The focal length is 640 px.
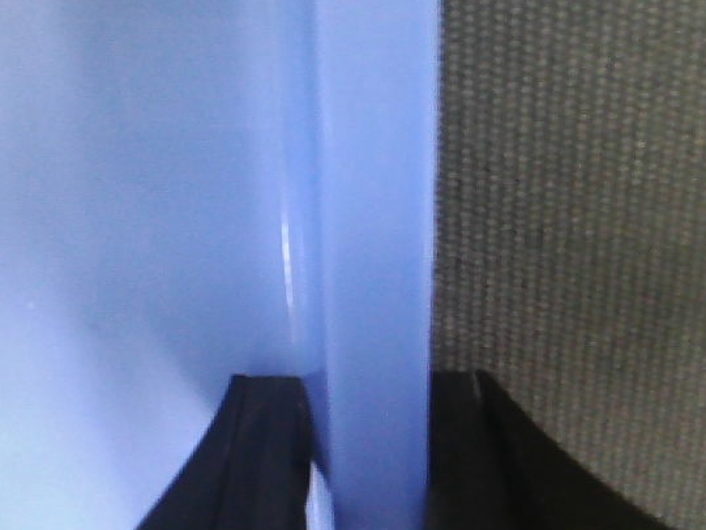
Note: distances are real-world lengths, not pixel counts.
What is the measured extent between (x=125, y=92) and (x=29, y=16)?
17 millimetres

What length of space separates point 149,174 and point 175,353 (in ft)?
0.10

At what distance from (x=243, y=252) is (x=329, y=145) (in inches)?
1.38

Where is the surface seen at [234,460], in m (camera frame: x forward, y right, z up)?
(0.084, -0.015, -0.025)

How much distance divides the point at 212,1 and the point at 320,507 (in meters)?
0.08

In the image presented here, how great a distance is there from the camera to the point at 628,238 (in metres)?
0.12

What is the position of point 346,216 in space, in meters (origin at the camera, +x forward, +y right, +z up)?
(0.079, -0.001, 0.006)

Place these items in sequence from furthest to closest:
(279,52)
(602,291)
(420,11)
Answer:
(602,291)
(279,52)
(420,11)

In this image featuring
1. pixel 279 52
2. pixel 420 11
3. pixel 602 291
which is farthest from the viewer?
pixel 602 291

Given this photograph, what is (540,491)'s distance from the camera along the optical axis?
0.07 m

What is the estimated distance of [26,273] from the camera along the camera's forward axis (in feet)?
0.36

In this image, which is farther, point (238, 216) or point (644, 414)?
point (644, 414)

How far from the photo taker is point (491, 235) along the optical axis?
0.12 m

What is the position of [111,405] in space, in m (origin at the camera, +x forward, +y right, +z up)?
(0.119, -0.044, -0.026)

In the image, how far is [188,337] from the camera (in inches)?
4.38

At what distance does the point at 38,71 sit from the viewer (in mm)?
99

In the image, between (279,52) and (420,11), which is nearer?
(420,11)

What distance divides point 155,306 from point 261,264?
2.1 cm

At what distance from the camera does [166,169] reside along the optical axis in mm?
104

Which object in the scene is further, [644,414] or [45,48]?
[644,414]

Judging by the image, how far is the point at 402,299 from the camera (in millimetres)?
83

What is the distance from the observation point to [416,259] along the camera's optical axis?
8.2cm

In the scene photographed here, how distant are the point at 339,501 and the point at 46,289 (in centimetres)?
6.2
